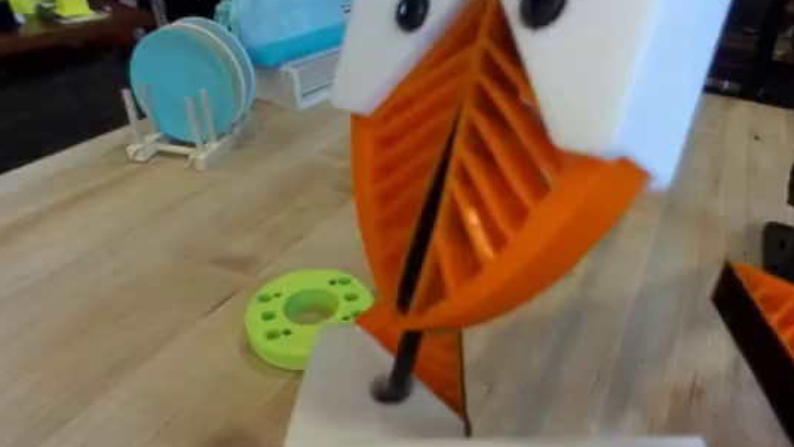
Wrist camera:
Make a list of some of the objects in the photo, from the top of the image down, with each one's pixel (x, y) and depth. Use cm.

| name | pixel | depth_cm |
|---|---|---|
| light blue plate | [220, 31] | 58.0 |
| light blue plate | [169, 66] | 56.7 |
| white dish rack | [300, 83] | 70.2 |
| white dish rack | [207, 147] | 58.2 |
| lime green plastic disc | [282, 321] | 37.5 |

